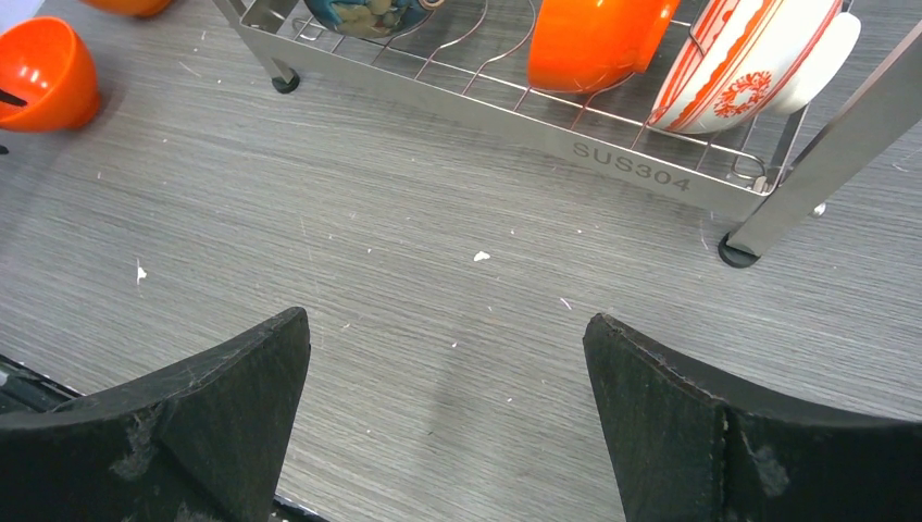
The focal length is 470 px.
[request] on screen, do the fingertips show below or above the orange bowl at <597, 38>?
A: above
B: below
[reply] B
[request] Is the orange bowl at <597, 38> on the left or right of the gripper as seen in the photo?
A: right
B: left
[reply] A
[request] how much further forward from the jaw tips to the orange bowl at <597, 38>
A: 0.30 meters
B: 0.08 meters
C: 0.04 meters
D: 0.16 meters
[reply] D
